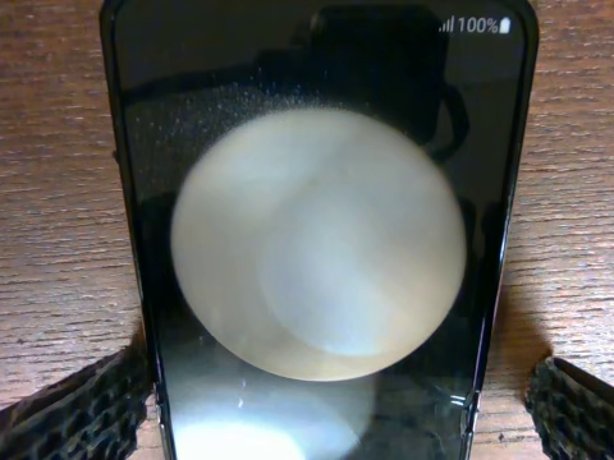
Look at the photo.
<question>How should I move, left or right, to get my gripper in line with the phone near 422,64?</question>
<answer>right</answer>
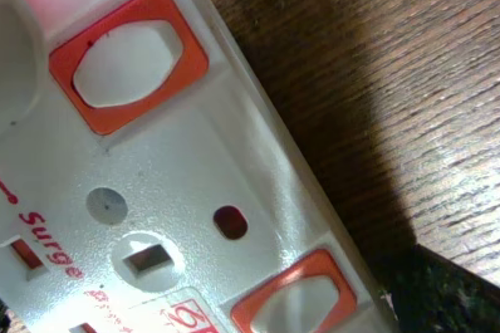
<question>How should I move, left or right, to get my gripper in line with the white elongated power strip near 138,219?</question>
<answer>left</answer>
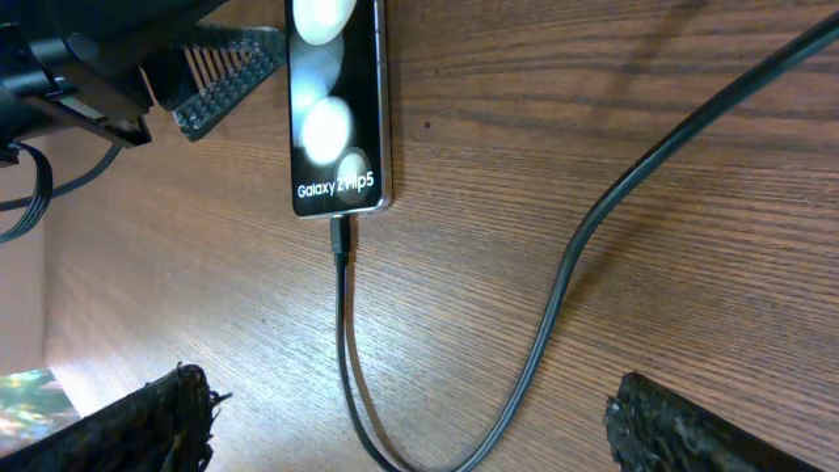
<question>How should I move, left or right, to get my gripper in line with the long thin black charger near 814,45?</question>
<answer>right</answer>
